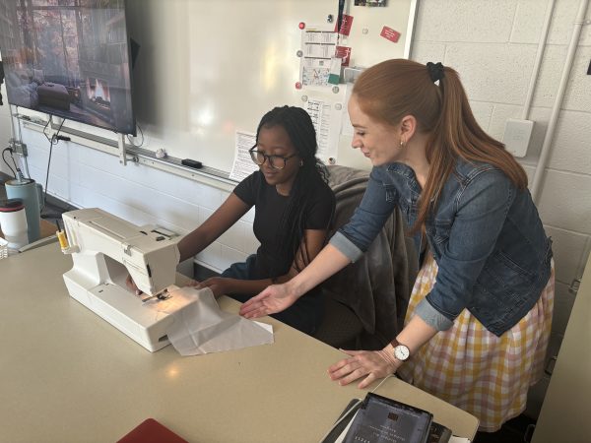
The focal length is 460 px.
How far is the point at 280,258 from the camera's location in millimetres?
1631

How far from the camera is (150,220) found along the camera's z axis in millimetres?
3049

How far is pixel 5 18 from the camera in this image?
314 centimetres

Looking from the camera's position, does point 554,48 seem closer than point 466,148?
No

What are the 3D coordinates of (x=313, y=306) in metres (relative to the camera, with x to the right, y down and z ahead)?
(0.06, 0.29, 1.56)

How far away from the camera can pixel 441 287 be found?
1.05 m

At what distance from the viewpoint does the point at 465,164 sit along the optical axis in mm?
1027

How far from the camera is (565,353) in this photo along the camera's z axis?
51.0 inches

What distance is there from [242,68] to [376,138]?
1362 millimetres

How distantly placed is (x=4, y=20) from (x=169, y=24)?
1.57 m

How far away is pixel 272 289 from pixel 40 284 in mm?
650

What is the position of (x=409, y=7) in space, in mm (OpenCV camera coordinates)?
(412, -775, 1654)

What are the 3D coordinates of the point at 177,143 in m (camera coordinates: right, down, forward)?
(-0.68, -0.45, 2.65)

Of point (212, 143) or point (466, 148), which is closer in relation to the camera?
point (466, 148)

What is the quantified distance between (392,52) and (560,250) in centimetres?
94

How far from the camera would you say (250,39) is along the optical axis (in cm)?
214

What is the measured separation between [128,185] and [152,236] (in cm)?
214

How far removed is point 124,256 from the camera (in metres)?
1.07

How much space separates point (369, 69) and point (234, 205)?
0.82 metres

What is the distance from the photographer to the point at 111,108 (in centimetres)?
268

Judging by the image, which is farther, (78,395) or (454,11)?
(454,11)

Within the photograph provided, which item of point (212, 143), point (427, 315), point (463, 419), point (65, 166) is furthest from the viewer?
point (65, 166)

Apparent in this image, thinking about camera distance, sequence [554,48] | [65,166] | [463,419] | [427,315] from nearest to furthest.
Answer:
[463,419] → [427,315] → [554,48] → [65,166]
